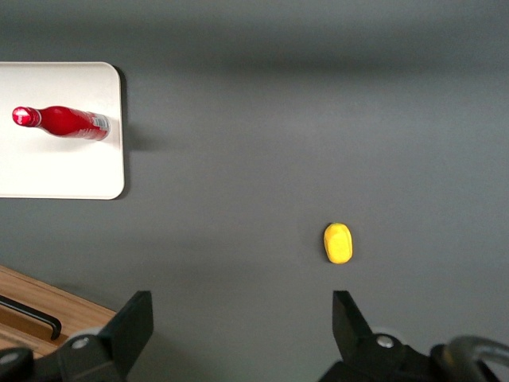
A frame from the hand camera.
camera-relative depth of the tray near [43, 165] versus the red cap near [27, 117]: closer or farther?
farther

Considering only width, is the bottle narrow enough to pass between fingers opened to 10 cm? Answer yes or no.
yes

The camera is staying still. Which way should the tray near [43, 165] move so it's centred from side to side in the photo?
right

